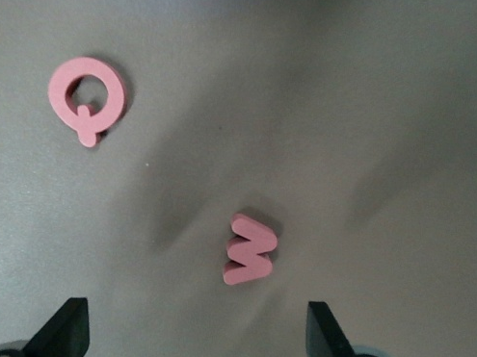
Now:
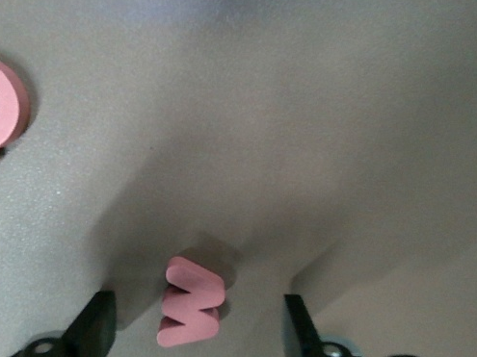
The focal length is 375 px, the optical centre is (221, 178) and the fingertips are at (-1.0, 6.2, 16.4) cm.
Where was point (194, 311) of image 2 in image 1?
[253, 255]
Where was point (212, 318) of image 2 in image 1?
[267, 261]
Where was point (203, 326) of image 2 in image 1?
[260, 267]
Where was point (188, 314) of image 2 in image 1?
[248, 257]
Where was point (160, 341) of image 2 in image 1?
[226, 280]
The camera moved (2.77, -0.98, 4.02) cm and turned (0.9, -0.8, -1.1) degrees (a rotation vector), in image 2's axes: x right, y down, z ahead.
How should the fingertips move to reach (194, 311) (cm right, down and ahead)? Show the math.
Match in image 1: (253, 255)
Lens distortion: small
With the camera's turn undone = (253, 255) rotated by (-0.9, 0.8, 1.1) degrees = (257, 262)
Shift in x = 257 − 194 = 63 px
Pixels from centre = 257 − 221 = 36 px
Depth = (focal length × move right − pixels from centre × move ahead) ÷ shift = (375 × 2.77 − 36 × 4.02) ÷ 63 = (1038.75 − 144.72) ÷ 63 = 894.03 ÷ 63 = 14.2 cm
Right of the camera = (x − centre x) × depth ÷ focal length = (194 − 221) × 14.2 ÷ 375 = -1.0 cm
Down from the camera = (y − centre y) × depth ÷ focal length = (311 − 178) × 14.2 ÷ 375 = 5.0 cm
From the fingertips = (right, down, depth) − fingertips = (-1.0, 5.0, 14.2) − (-1.0, 6.2, 16.4) = (0.0, -1.2, -2.2) cm
Would the fingertips close on that exact spot? maybe
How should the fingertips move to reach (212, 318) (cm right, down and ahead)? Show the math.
Match in image 1: (267, 261)
Lens distortion: small
With the camera's turn undone = (267, 261) rotated by (-0.9, 0.8, 1.1) degrees = (271, 268)
Shift in x = 271 − 212 = 59 px
Pixels from centre = 271 − 221 = 50 px
Depth = (focal length × move right − pixels from centre × move ahead) ÷ shift = (375 × 2.77 − 50 × 4.02) ÷ 59 = (1038.75 − 201) ÷ 59 = 837.75 ÷ 59 = 14.2 cm
Right of the camera = (x − centre x) × depth ÷ focal length = (212 − 221) × 14.2 ÷ 375 = -0.3 cm
Down from the camera = (y − centre y) × depth ÷ focal length = (318 − 178) × 14.2 ÷ 375 = 5.3 cm
From the fingertips = (right, down, depth) − fingertips = (-0.3, 5.3, 14.2) − (-1.0, 6.2, 16.4) = (0.7, -0.9, -2.2) cm
Would the fingertips close on that exact spot? maybe
